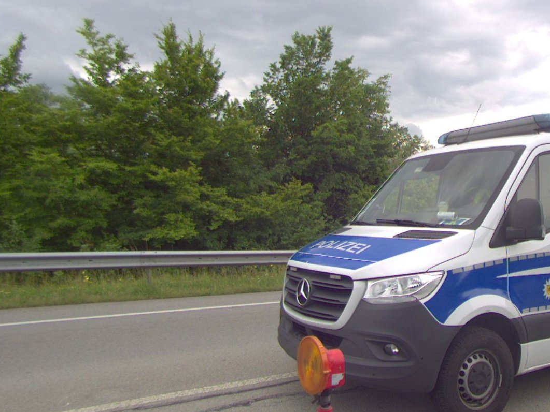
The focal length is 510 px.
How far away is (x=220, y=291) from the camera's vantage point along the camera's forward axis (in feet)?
32.5

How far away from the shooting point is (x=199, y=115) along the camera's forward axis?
17.7m

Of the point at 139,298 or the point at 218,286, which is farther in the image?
the point at 218,286

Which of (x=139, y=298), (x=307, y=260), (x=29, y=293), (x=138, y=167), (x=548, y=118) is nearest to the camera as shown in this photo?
(x=307, y=260)

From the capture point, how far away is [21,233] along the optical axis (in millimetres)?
14090

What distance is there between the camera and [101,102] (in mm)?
16460

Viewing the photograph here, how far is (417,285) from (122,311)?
5.72m

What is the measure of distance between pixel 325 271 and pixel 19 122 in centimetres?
1465

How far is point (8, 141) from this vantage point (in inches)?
658

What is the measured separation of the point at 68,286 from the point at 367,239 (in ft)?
26.9

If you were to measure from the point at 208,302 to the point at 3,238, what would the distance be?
7.57 m

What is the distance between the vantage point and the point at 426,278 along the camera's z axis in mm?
3405

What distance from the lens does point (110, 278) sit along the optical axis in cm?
1290

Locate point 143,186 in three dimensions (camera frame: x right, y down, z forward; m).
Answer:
(-4.54, -0.66, 19.11)

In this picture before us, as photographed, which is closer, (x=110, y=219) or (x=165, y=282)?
(x=165, y=282)

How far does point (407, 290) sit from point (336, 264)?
1.79ft

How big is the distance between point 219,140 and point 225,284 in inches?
349

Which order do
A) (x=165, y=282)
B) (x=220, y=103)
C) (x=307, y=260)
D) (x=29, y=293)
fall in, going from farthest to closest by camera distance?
1. (x=220, y=103)
2. (x=165, y=282)
3. (x=29, y=293)
4. (x=307, y=260)

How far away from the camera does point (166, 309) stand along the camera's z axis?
26.9 feet

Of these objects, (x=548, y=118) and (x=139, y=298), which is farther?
(x=139, y=298)

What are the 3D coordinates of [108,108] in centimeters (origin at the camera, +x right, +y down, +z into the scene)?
(-518, -296, 1740)

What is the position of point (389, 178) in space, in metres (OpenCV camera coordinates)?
(1.22, -0.28, 5.34)

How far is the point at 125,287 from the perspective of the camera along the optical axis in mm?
10013
